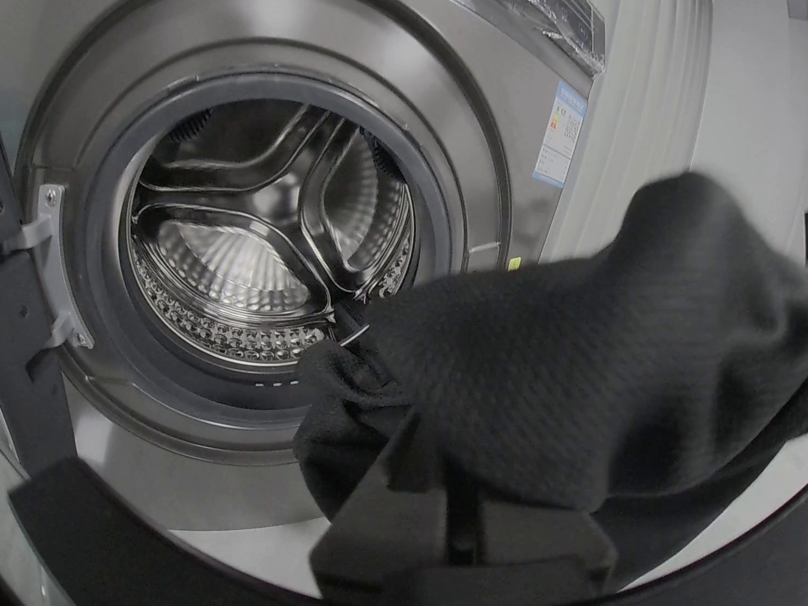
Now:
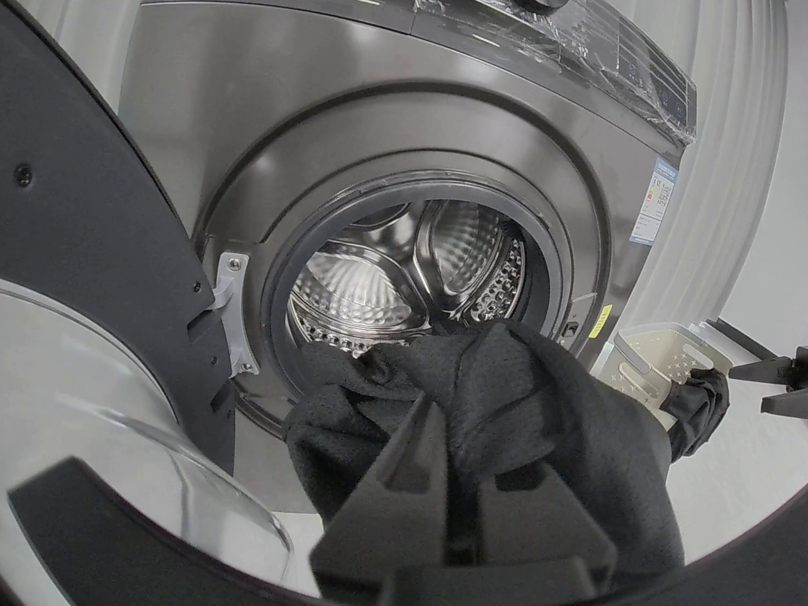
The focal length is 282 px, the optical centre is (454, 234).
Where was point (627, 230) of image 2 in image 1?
[528, 164]
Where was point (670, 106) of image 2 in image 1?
[571, 24]
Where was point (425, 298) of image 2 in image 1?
[323, 277]
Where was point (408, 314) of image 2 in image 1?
[305, 297]
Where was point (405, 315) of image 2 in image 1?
[301, 299]
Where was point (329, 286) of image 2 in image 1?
[210, 265]
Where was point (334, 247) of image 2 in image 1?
[213, 216]
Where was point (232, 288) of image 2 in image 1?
[48, 226]
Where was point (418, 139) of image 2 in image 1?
[243, 28]
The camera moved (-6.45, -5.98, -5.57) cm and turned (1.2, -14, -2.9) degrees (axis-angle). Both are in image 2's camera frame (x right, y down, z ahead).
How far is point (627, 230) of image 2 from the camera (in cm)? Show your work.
Same point in image 1: (528, 164)
Lens distortion: too large to triangulate
Depth ~ 31.8 cm
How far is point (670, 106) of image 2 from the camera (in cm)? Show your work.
Same point in image 1: (571, 24)
Lens distortion: too large to triangulate
Depth ~ 26.8 cm
